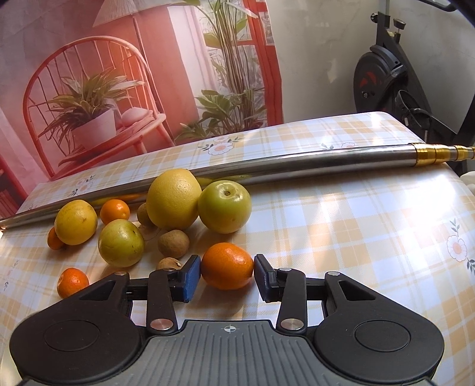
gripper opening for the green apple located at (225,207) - 4.6 cm.
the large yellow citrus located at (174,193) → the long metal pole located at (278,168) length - 10.8 cm.
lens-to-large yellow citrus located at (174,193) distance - 19.0 cm.
